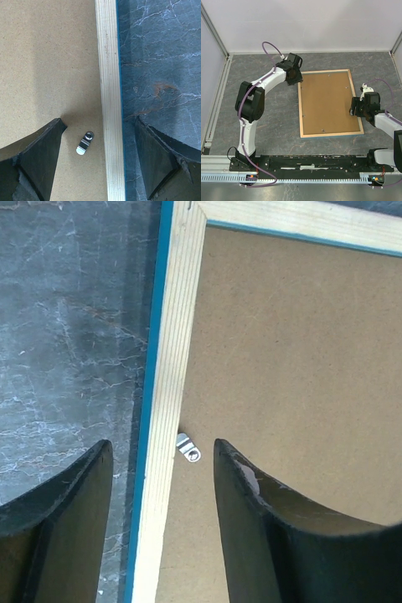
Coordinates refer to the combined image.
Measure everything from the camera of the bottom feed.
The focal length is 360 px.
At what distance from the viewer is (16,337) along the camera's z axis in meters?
0.156

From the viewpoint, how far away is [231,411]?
0.198 metres

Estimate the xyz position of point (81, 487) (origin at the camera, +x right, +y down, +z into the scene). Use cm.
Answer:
(-3.1, 2.2, 9.2)

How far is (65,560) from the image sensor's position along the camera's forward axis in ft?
0.247

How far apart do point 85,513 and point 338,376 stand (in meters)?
0.166

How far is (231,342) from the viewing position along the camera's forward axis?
185 mm

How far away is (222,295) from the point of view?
6.87 inches

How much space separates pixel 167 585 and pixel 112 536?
0.162 feet

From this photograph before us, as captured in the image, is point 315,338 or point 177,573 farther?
point 177,573

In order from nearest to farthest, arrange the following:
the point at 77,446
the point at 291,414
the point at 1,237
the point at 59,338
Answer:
the point at 1,237
the point at 59,338
the point at 77,446
the point at 291,414

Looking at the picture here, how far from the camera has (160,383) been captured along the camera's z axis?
0.176 metres

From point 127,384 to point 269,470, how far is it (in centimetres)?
9.9

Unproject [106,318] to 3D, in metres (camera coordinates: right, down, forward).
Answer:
(-0.044, -0.039, 0.167)

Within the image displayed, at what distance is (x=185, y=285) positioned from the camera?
6.37 inches

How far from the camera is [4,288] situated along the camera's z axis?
0.148 metres

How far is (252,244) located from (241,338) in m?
0.044

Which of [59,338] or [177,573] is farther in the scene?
[177,573]
